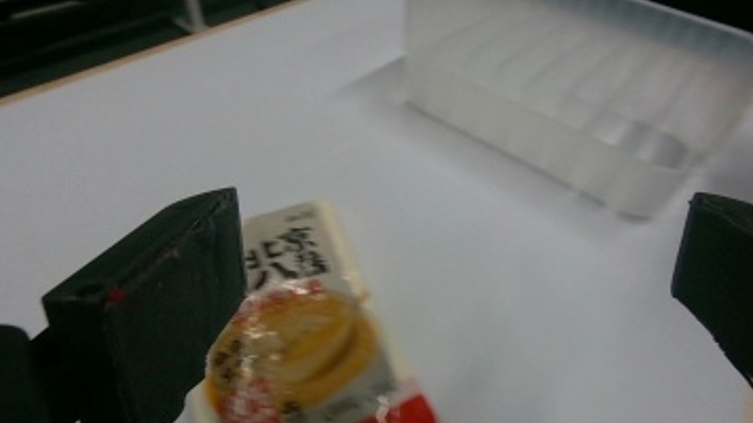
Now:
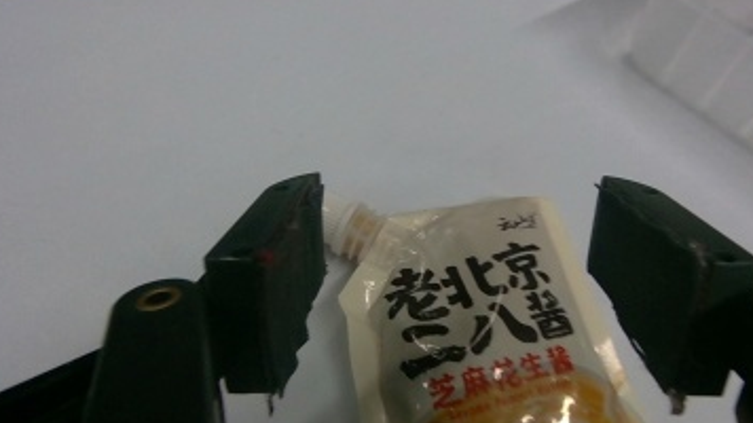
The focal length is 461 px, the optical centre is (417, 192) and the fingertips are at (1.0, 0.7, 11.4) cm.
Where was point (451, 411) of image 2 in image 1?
[238, 324]
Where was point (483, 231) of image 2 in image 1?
[274, 225]
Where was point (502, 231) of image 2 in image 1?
[287, 223]
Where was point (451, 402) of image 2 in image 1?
[239, 320]
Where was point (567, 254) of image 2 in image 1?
[334, 229]
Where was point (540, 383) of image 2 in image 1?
[298, 301]
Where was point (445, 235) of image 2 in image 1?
[249, 232]
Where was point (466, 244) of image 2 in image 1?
[261, 234]
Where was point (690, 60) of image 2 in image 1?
[439, 97]
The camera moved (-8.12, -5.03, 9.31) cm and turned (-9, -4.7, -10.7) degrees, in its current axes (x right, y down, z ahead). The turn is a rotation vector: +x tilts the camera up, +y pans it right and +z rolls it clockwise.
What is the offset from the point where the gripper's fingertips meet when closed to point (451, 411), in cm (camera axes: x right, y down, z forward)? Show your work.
Same point in image 1: (238, 324)
Lens distortion: small
With the camera's turn undone = (238, 324) rotated by (9, 4.7, 10.7) degrees = (271, 216)
Shift in y = 216 - 411 = -195 px
Pixels from centre = 216 - 192 = 24 px
Depth = (focal length * move down - pixels from centre * move ahead) / shift = (461 * (-5.03) - 24 * 9.31) / (-195) = (-2318.83 - 223.44) / (-195) = -2542.27 / (-195) = 13.0 cm
Right of the camera = (x - centre x) * depth / focal length = (451 - 417) * 13.0 / 461 = 1.0 cm
Down from the camera = (y - centre y) * depth / focal length = (411 - 192) * 13.0 / 461 = 6.2 cm
Offset = (right, down, depth) - fingertips = (1.0, 6.2, 13.0) - (1.0, 0.7, 11.4) = (0.0, 5.5, 1.6) cm
Between the fingers? no
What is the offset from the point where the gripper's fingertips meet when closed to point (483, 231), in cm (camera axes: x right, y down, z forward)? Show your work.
Same point in image 1: (274, 225)
Lens distortion: small
With the camera's turn undone = (274, 225) rotated by (9, 4.7, 10.7) degrees = (317, 130)
Shift in x = 317 - 483 = -166 px
Pixels from centre = 317 - 417 = -100 px
Depth = (focal length * move right - pixels from centre * move ahead) / shift = (461 * (-8.12) - (-100) * 9.31) / (-166) = (-3743.32 - (-931)) / (-166) = -2812.32 / (-166) = 16.9 cm
Right of the camera = (x - centre x) * depth / focal length = (483 - 417) * 16.9 / 461 = 2.4 cm
Down from the camera = (y - centre y) * depth / focal length = (231 - 192) * 16.9 / 461 = 1.4 cm
Offset = (right, down, depth) - fingertips = (2.4, 1.4, 16.9) - (1.0, 0.7, 11.4) = (1.4, 0.7, 5.5) cm
Between the fingers? no
